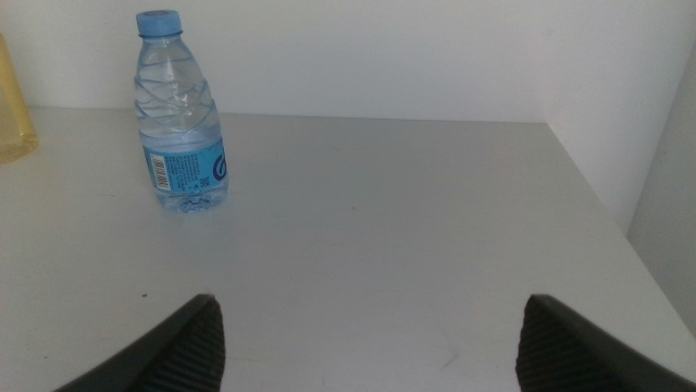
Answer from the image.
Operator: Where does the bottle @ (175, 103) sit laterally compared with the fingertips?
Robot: left: 143 millimeters
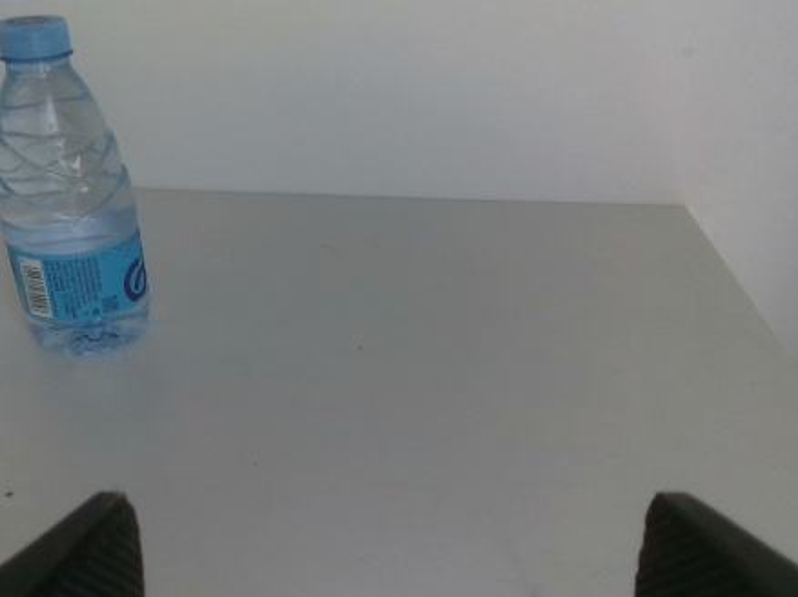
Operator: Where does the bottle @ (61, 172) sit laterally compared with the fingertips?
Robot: left: 143 millimeters
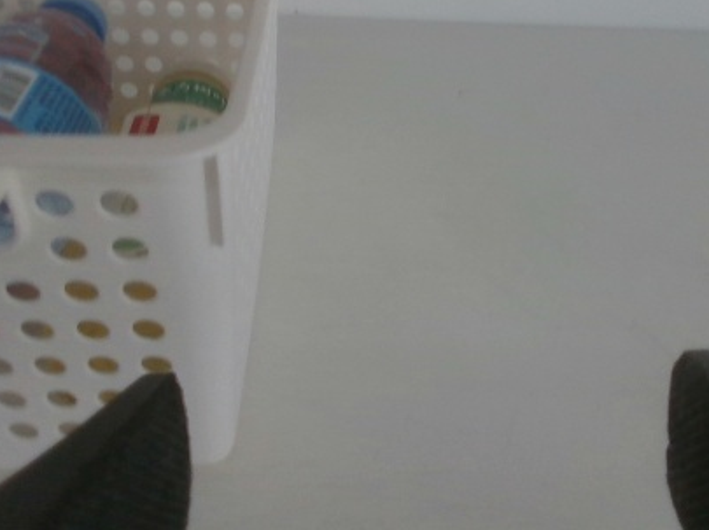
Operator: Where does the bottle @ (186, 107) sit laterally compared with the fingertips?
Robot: left: 101 millimeters
